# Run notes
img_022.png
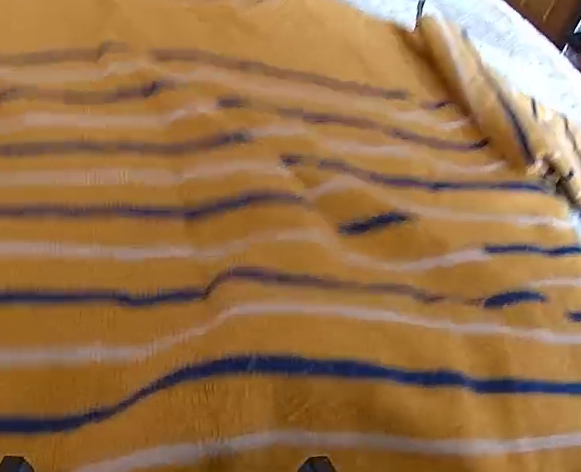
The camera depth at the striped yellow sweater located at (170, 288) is 0.153 m.
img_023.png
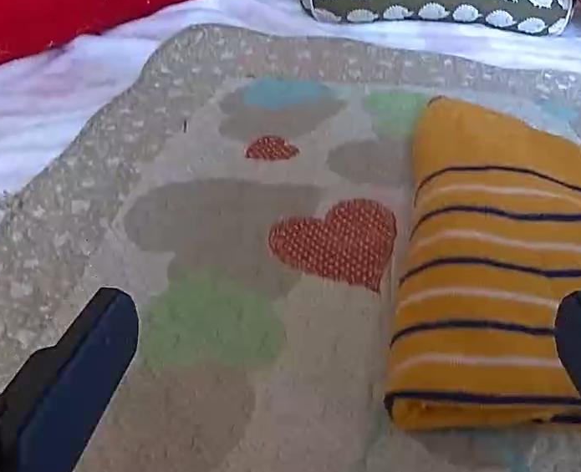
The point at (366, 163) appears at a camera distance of 0.434 m.
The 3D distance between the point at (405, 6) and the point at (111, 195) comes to 0.467 m.
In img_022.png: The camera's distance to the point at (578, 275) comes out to 0.249 m.
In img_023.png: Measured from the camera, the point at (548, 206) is 0.293 m away.
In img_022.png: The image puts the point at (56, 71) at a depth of 0.226 m.
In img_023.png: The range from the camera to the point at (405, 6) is 0.629 m.
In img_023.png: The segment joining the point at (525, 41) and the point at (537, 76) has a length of 0.115 m.
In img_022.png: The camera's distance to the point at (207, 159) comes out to 0.201 m.
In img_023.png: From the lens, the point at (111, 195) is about 0.405 m away.
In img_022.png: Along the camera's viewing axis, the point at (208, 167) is 0.198 m out.
